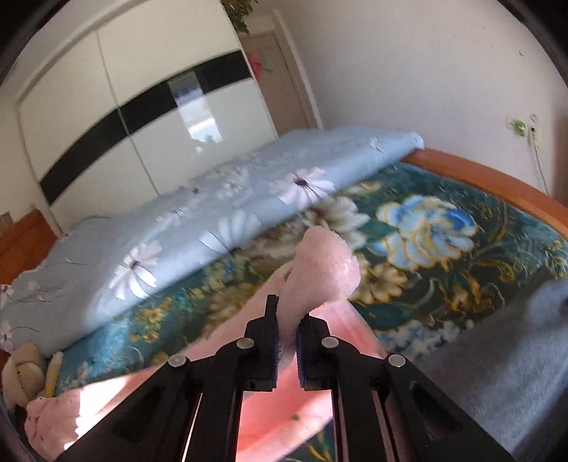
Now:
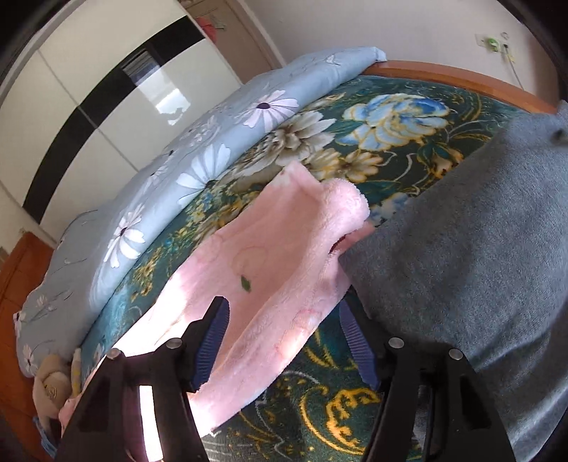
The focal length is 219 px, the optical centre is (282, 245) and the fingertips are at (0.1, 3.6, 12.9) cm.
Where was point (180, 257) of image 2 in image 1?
[192, 322]
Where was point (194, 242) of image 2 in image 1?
[209, 312]
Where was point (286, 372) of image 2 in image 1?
[288, 459]
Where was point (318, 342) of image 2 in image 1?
[321, 442]
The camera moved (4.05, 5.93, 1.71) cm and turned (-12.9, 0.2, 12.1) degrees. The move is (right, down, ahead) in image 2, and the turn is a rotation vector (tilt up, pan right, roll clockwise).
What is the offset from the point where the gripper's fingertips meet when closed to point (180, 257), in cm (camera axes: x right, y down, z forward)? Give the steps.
Match in image 1: (192, 322)
Lens distortion: too large to triangulate
Estimated depth ≈ 33.4 cm
Right of the camera ≈ -17.0 cm
Down from the camera ≈ 2.1 cm
Offset = (right, down, depth) - fingertips = (-17.0, 2.1, 33.4) - (0.1, 3.6, 12.9) = (-17.1, -1.5, 20.5) cm
Is that point where the fingertips would close? no
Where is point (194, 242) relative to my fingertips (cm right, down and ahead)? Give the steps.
Match in image 1: (209, 312)
Lens distortion: too large to triangulate
Estimated depth ≈ 33.3 cm
Right of the camera ≈ -14.2 cm
Down from the camera ≈ -0.3 cm
Offset = (right, down, depth) - fingertips = (-14.2, -0.3, 33.3) - (0.1, 3.6, 12.9) = (-14.3, -3.9, 20.4) cm
Is that point where the fingertips would close? no
